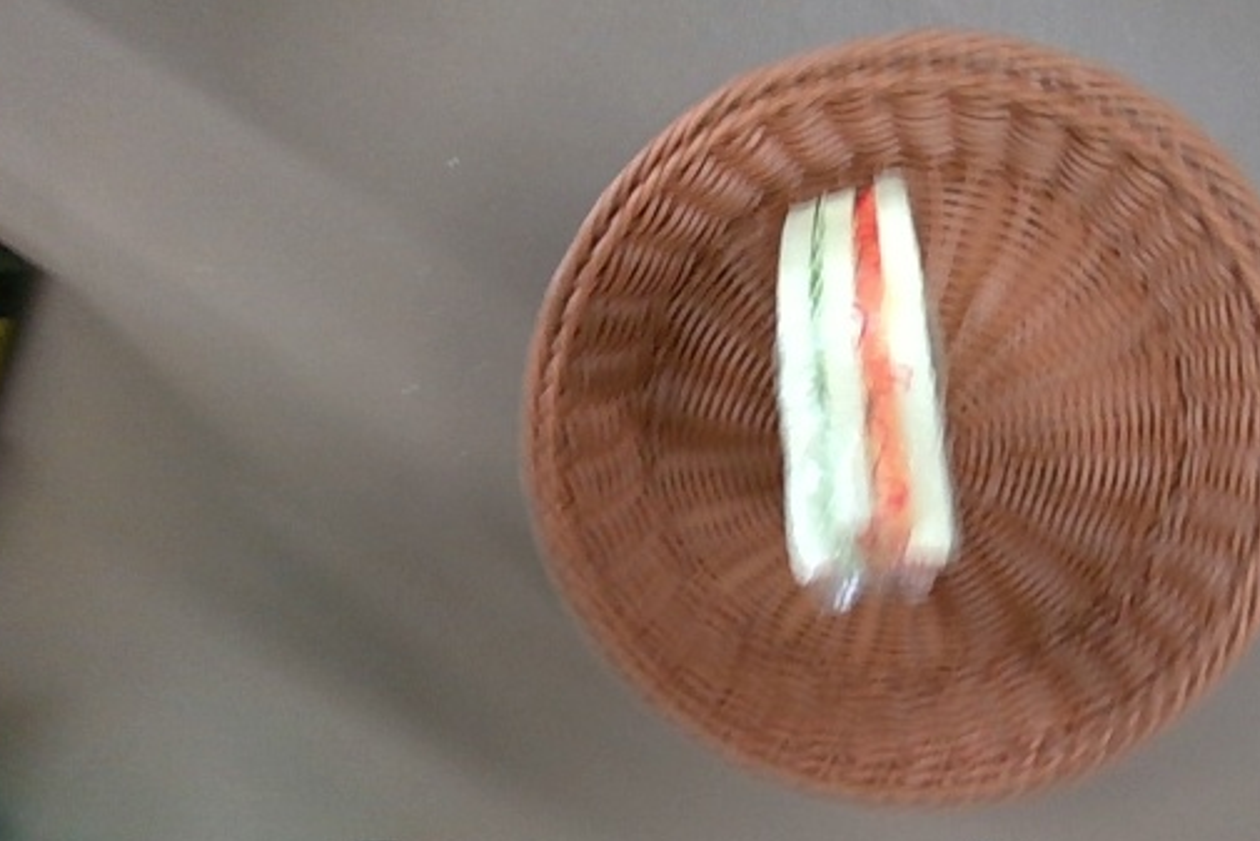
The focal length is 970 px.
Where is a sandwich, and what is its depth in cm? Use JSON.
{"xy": [862, 388], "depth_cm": 31.6}
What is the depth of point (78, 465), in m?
0.472
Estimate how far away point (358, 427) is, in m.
0.446
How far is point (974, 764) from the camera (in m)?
0.410
